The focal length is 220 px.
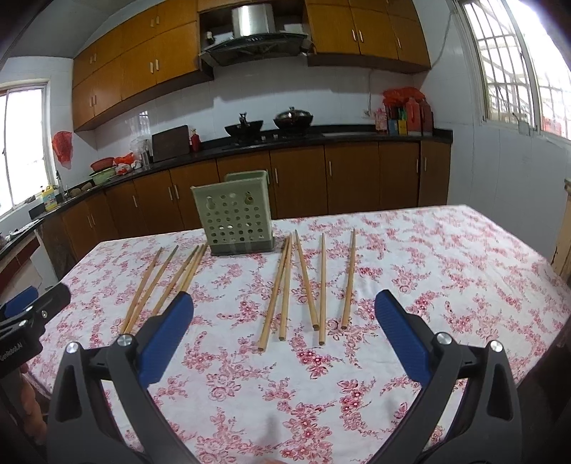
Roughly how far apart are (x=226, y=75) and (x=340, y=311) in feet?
7.132

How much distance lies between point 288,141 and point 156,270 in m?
1.300

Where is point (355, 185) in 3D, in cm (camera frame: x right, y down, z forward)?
(52.6, -35.4, 155.2)

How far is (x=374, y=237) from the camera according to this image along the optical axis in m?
0.425

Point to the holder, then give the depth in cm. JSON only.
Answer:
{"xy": [235, 221], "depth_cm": 39.3}

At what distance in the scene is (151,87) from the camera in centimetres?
131.8

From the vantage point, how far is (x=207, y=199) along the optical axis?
36.9 centimetres

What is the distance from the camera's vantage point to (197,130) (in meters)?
1.832

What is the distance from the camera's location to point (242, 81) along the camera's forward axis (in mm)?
1656

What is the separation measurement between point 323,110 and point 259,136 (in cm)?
70.9

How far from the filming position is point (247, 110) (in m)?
1.781

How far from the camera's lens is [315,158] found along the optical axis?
1.462 m

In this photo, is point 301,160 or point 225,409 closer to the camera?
point 225,409

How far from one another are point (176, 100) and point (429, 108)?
2.425m

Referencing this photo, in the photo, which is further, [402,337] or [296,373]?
[296,373]

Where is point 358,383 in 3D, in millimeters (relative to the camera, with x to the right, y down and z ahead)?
(73, 149, 171)

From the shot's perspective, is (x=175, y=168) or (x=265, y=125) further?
(x=265, y=125)

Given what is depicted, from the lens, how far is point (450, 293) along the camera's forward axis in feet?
0.809
